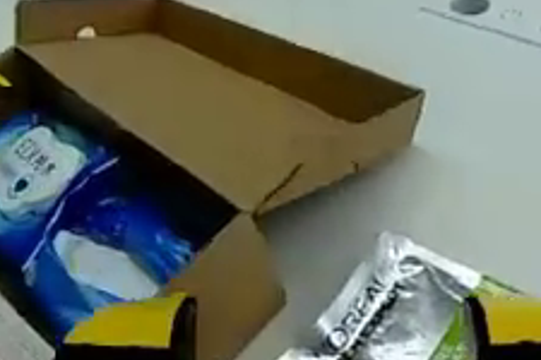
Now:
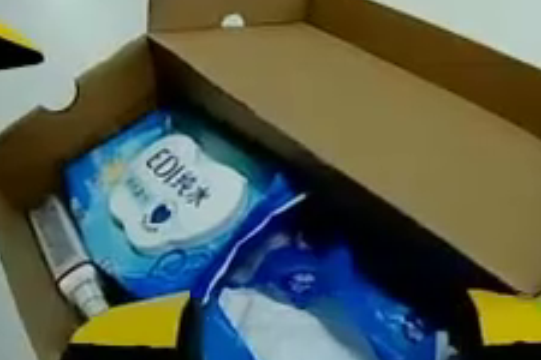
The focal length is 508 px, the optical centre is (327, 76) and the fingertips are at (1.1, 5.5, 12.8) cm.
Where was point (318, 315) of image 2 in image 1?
[126, 251]
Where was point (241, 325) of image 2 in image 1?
[68, 258]
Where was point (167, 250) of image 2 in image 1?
[23, 212]
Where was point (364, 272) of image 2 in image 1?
[160, 217]
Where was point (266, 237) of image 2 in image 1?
[94, 196]
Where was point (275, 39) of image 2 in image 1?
[118, 45]
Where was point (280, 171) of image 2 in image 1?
[104, 145]
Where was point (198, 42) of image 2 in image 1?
[55, 50]
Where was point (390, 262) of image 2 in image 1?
[177, 207]
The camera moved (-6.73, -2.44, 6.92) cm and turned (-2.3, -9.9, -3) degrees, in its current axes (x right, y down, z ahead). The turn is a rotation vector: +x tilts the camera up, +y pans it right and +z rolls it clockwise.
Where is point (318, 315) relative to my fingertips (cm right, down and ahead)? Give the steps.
In image 1: (126, 251)
Lens distortion: noticeable, but triangulation still works here
Without the rotation = (126, 251) rotated by (2.3, 9.9, 3) degrees = (216, 212)
Disparity in y = 212 - 315 = -103 px
Pixels from centre = 212 - 76 = 136 px
Depth = (focal length · move down - pixels from centre · move ahead) / disparity = (508 · (-2.44) - 136 · 6.92) / (-103) = (-1239.52 - 941.12) / (-103) = -2180.64 / (-103) = 21.2 cm
Right of the camera ≈ -0.4 cm
Down from the camera ≈ 10.9 cm
Offset = (right, down, depth) - fingertips = (-0.4, 10.9, 21.2) - (1.1, 5.5, 12.8) = (-1.5, 5.4, 8.4) cm
Would closing now pinch that exact spot? no
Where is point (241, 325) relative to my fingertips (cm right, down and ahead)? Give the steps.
In image 1: (68, 258)
Lens distortion: noticeable, but triangulation still works here
Without the rotation = (68, 258) rotated by (2.3, 9.9, 3) degrees = (165, 213)
Disparity in y = 213 - 325 = -112 px
Pixels from centre = 213 - 76 = 137 px
Depth = (focal length · move down - pixels from centre · move ahead) / disparity = (508 · (-2.44) - 137 · 6.92) / (-112) = (-1239.52 - 948.04) / (-112) = -2187.56 / (-112) = 19.5 cm
Right of the camera ≈ -3.7 cm
Down from the camera ≈ 10.5 cm
Offset = (right, down, depth) - fingertips = (-3.7, 10.5, 19.5) - (1.1, 5.5, 12.8) = (-4.8, 5.0, 6.7) cm
Would closing now pinch that exact spot? no
